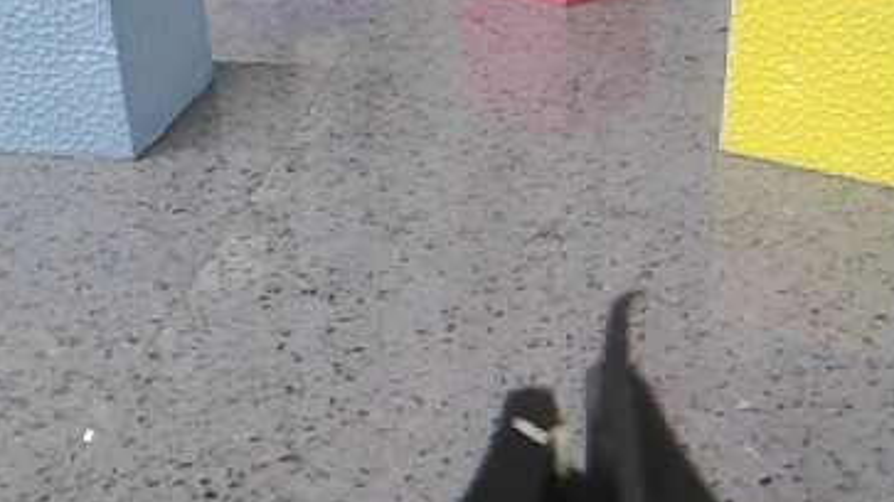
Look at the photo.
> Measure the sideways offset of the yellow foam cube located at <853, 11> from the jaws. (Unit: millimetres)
right: 75 mm
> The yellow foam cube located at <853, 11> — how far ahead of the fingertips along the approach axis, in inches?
roughly 8.8 in
